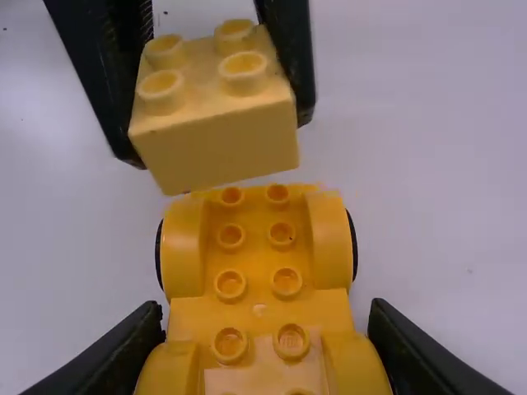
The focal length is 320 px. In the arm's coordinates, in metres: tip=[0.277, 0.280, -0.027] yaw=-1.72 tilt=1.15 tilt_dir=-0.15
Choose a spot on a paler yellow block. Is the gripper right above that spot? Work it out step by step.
Paler yellow block: at (212, 123)
Spot straight below the gripper: (266, 319)
Offset right in the image: about -0.010 m
Offset up in the image: about 0.019 m
Image right, in the arm's axes = (cos(yaw), sin(yaw)) = (cos(-1.72), sin(-1.72)) = (-0.149, -0.989)
Image up, in the arm's axes = (-sin(yaw), cos(yaw)) = (0.989, -0.149)
Move = offset right * image right + offset up * image up = -0.010 * (-0.149, -0.989) + 0.019 * (0.989, -0.149) = (0.020, 0.007) m
New position = tip + move = (0.277, 0.280) + (0.020, 0.007) = (0.297, 0.287) m
Length of the move = sqrt(0.020^2 + 0.007^2) = 0.021 m
Lined up (within 0.02 m)? 0.021 >= 0.02, so no
